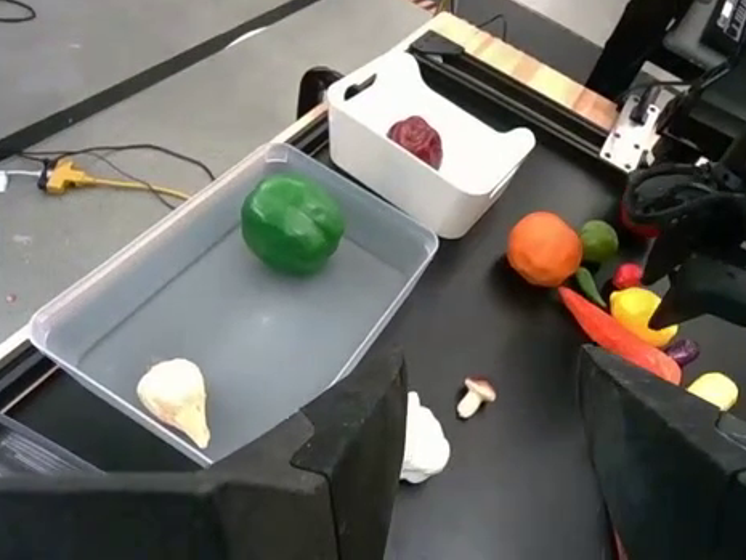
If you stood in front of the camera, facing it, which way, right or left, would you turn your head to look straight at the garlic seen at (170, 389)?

right

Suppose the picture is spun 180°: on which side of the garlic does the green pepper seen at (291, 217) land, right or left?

left

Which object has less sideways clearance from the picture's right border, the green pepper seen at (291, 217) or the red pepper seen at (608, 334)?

the red pepper

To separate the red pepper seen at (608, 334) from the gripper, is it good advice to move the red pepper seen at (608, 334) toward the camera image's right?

yes

